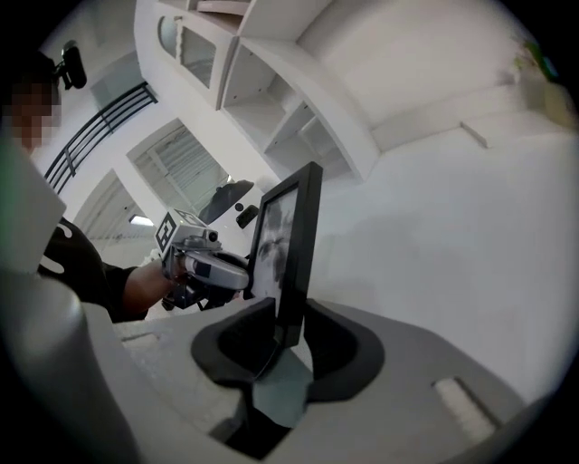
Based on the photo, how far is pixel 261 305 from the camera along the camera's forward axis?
0.094 m

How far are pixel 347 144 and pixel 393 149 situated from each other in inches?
8.53

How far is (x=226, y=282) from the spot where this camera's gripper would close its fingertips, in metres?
0.083

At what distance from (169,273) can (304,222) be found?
0.666 feet

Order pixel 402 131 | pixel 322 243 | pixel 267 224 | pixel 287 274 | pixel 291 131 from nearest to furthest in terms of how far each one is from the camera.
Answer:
pixel 287 274 < pixel 267 224 < pixel 322 243 < pixel 402 131 < pixel 291 131

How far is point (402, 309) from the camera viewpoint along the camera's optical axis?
95mm

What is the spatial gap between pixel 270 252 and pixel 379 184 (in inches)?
11.37

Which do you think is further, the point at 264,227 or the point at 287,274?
the point at 264,227

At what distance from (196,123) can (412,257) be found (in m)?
1.829

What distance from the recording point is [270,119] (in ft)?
1.583

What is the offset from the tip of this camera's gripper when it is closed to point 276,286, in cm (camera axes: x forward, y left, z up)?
(1.0, 0.5, 0.3)

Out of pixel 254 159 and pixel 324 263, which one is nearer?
pixel 324 263

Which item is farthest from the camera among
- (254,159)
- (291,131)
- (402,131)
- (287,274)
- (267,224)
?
(254,159)

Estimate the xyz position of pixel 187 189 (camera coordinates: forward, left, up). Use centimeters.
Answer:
(347.7, 308.4, 125.9)

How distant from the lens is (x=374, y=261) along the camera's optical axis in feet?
0.510

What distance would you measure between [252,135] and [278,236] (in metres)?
0.503

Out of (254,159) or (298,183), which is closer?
(298,183)

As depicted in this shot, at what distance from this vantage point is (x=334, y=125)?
26.7 cm

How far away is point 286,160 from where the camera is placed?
0.516 m

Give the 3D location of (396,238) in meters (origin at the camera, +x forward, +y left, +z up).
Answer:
(0.153, -0.141, -0.010)

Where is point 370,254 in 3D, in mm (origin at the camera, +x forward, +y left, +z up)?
(166, -109, -31)

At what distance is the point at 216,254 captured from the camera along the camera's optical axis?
0.704 ft

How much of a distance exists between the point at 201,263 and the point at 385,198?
321 millimetres

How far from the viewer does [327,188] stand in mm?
462

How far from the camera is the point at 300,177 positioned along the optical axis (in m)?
0.122

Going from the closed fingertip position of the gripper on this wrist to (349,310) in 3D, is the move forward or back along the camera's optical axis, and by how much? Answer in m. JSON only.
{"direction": "back", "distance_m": 0.026}

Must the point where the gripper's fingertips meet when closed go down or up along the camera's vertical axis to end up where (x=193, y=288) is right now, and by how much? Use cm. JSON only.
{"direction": "down", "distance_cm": 3.8}
